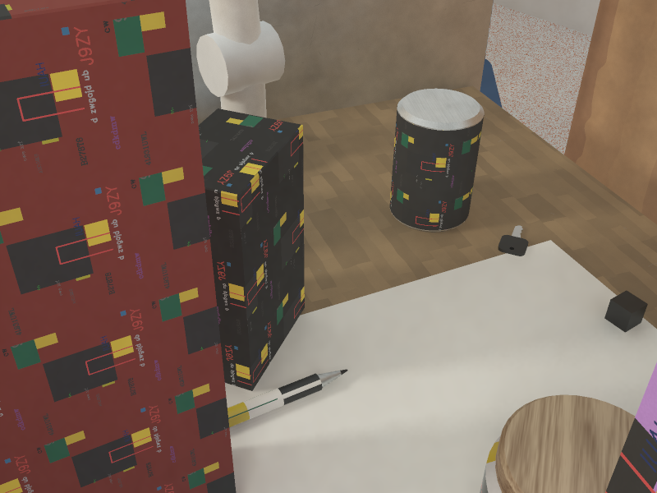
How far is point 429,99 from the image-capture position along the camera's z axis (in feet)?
2.083

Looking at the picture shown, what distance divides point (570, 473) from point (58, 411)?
0.725 ft

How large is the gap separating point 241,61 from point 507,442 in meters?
0.455

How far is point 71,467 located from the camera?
340mm

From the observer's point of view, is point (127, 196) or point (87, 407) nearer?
point (127, 196)

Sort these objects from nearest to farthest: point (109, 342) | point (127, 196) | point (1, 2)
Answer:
point (1, 2) → point (127, 196) → point (109, 342)

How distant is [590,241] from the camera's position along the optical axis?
657 mm

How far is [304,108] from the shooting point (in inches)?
33.31

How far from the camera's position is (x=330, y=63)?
82.6 cm

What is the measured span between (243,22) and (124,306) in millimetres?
419

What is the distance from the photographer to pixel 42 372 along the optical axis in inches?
11.93

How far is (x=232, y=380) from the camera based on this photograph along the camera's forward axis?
51.0cm

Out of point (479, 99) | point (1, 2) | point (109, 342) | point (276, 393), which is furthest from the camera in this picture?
point (479, 99)

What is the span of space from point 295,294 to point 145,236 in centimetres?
26.4

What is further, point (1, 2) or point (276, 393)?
point (276, 393)

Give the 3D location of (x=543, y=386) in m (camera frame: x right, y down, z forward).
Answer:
(0.151, 0.098, 0.516)

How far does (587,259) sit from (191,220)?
439 millimetres

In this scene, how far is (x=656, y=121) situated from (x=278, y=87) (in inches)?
18.40

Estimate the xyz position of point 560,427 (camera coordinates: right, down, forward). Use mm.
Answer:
(104, 81, 330)

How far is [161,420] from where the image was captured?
0.353 meters

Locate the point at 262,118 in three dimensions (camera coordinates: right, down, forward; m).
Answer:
(-0.044, -0.085, 0.488)

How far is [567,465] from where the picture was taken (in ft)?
1.029

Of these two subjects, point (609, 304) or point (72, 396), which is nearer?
point (72, 396)
